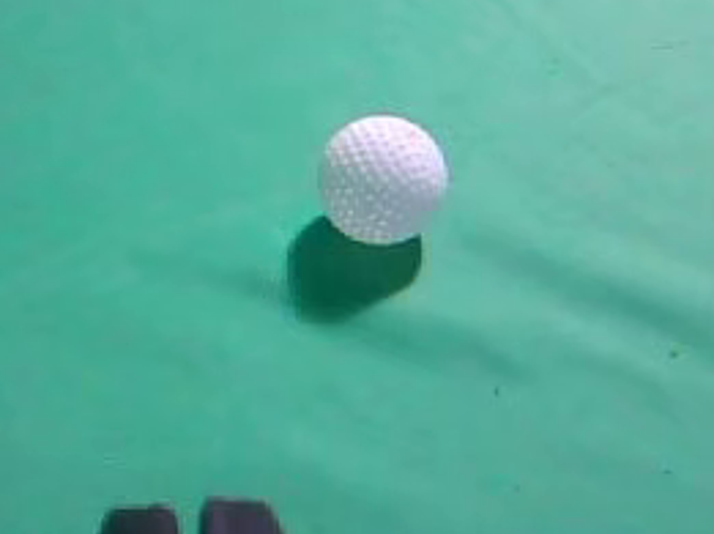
To grasp the ball, the gripper must open about 38 mm.
